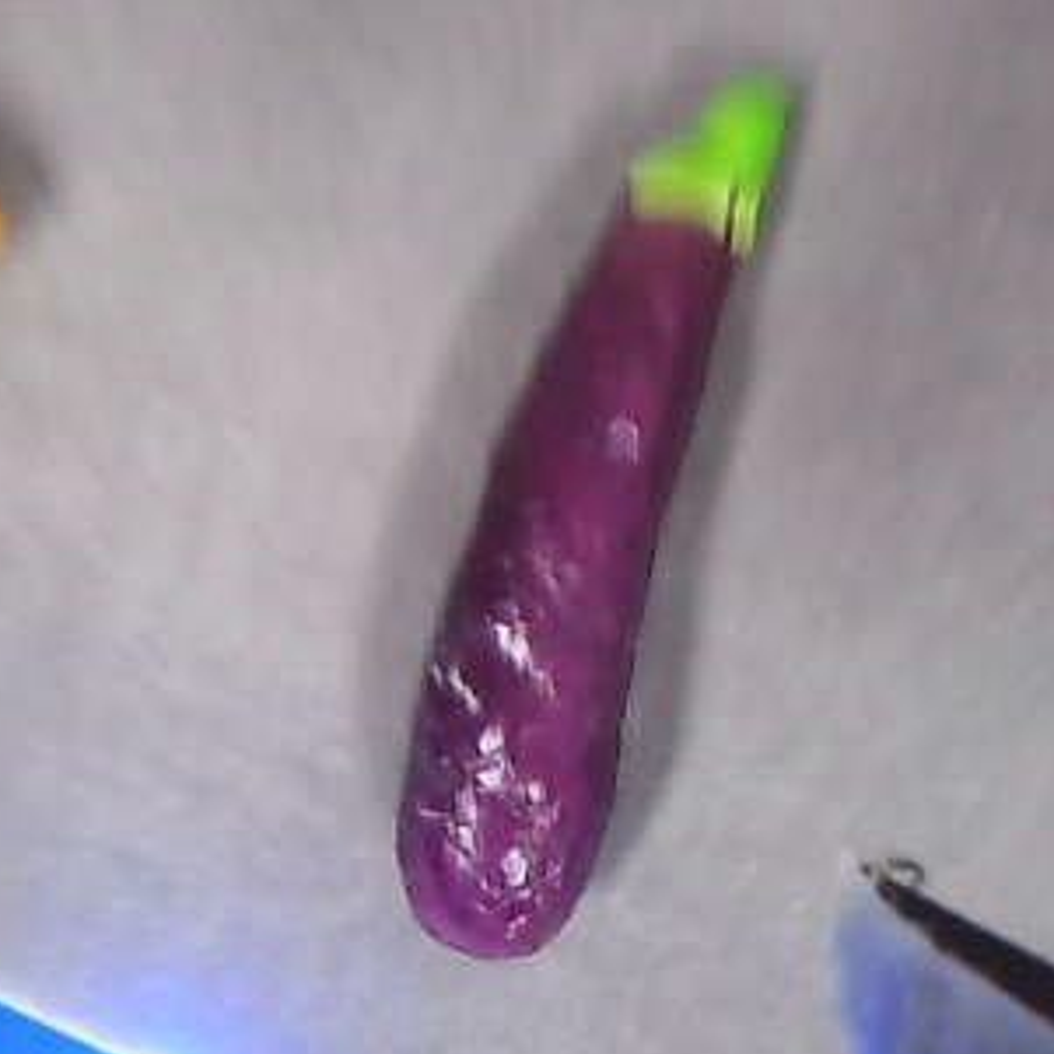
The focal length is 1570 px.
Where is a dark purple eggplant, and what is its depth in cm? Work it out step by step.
Location: (558, 586)
Opposite edges: (462, 949), (679, 130)
Size in pixels = sqrt((679 - 462)^2 + (949 - 130)^2) = 847 px
Real size ≈ 16.3 cm
Depth = focal length * real size / size in pixels = 1570 * 16.3 / 847 = 30.2 cm
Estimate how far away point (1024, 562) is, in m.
0.30
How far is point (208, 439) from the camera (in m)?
0.33
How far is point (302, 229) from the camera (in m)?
0.33
